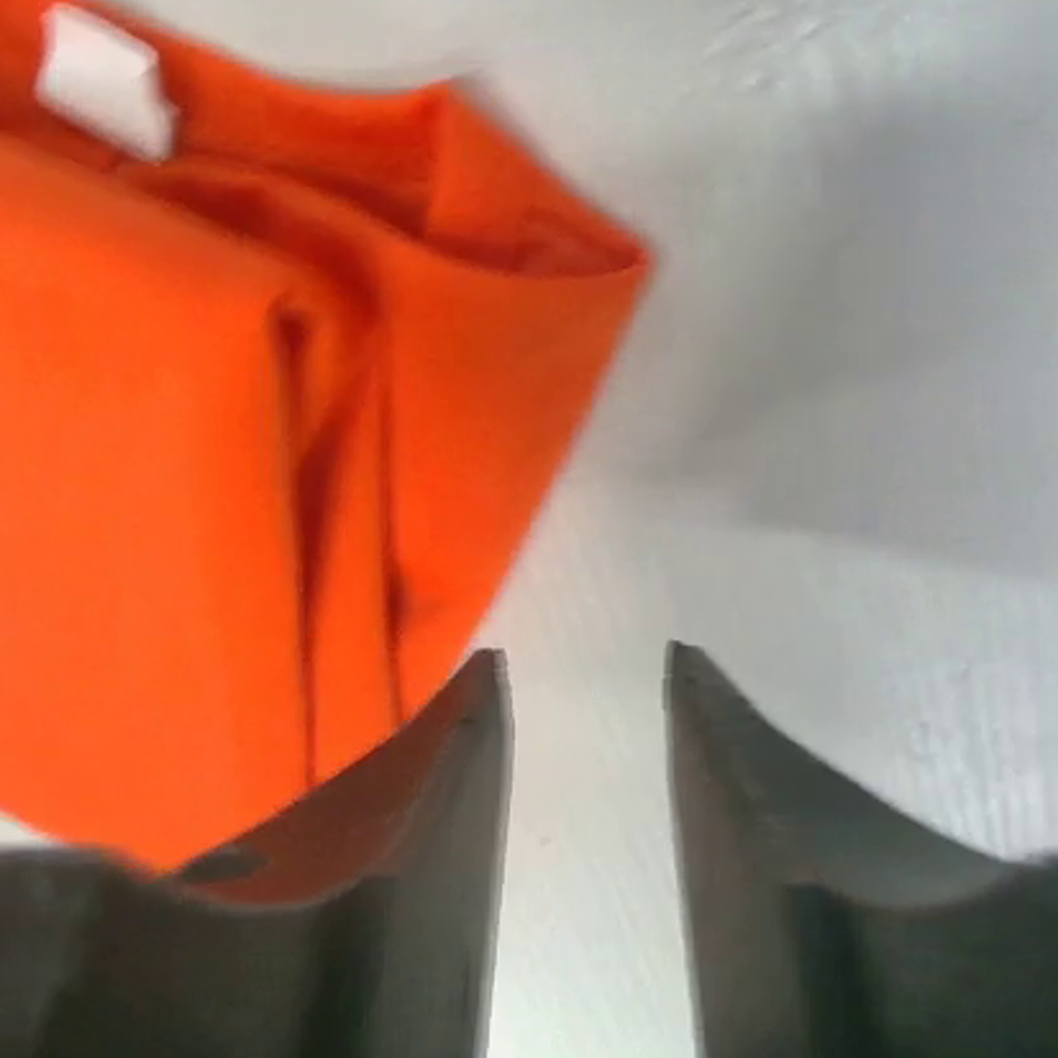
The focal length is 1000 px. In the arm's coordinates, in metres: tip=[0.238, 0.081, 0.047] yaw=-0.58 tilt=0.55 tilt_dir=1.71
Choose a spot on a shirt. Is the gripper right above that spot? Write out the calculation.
Shirt: at (80, 434)
Going straight down, the gripper lands at: (673, 547)
Error right in the image ≈ -0.092 m
Error up in the image ≈ 0.025 m
Image right, in the arm's axes = (cos(yaw), sin(yaw)) = (cos(-0.58), sin(-0.58)) = (0.836, -0.548)
Image up, in the arm's axes = (-sin(yaw), cos(yaw)) = (0.548, 0.836)
Move = error right · image right + error up · image up = -0.092 · (0.836, -0.548) + 0.025 · (0.548, 0.836) = (-0.063, 0.071) m
New position = tip + move = (0.238, 0.081) + (-0.063, 0.071) = (0.175, 0.152) m
Distance to move = √((-0.063)² + 0.071²) = 0.095 m
Lined up (within 0.02 m)? 0.095 ≥ 0.02, so no
